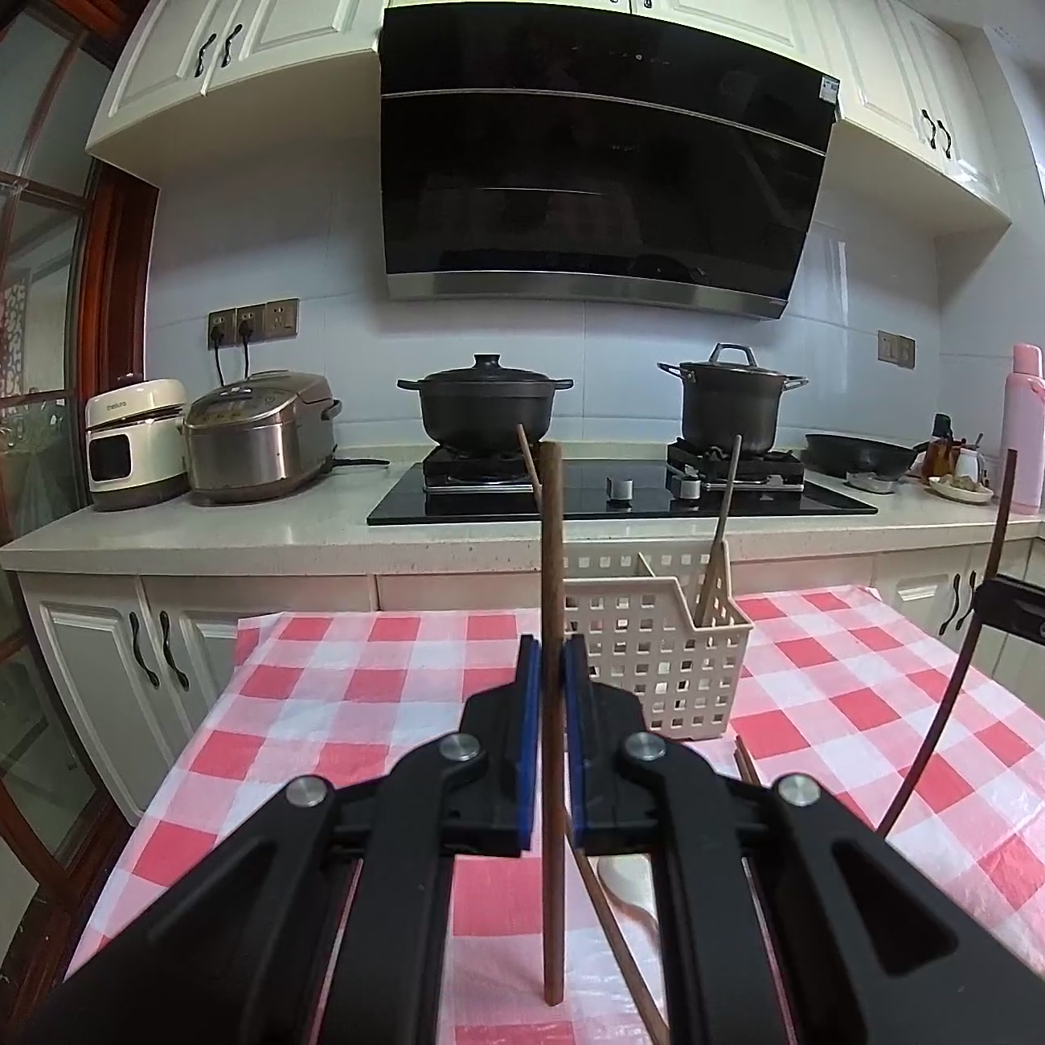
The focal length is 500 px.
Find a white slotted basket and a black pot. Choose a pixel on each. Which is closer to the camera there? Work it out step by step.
White slotted basket: at (628, 593), depth ~ 31.7 cm
Black pot: at (472, 407), depth ~ 73.9 cm
Compare the depths: 31.7 < 73.9
Closer to the camera: white slotted basket
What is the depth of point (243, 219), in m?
0.870
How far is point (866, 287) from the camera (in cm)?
110.7
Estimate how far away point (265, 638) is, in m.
0.513
